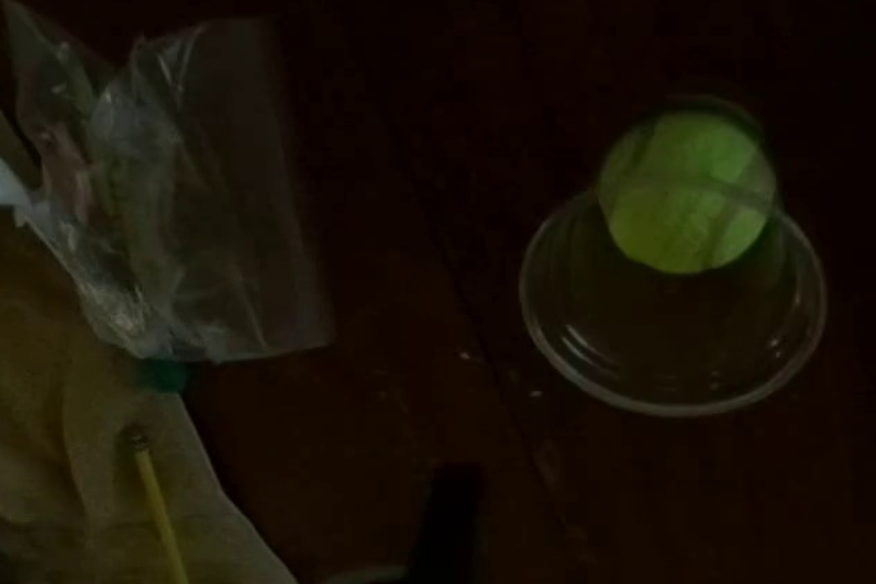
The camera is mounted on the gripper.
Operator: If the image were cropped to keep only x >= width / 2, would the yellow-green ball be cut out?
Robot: No
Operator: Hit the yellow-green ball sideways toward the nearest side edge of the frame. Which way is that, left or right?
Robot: Right
